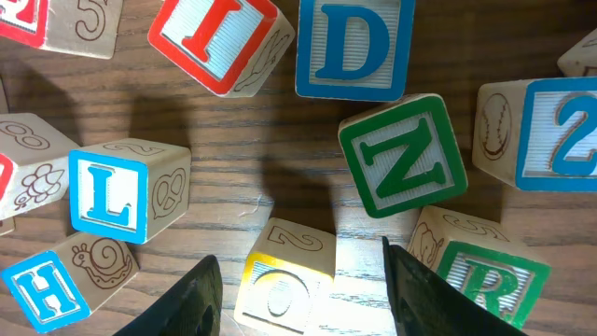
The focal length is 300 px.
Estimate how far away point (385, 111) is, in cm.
8.3
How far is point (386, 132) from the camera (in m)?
0.084
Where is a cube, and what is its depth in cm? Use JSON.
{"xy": [129, 172], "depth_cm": 10.0}
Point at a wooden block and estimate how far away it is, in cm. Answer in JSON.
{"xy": [65, 280], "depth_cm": 11.5}
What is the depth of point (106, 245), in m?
0.133
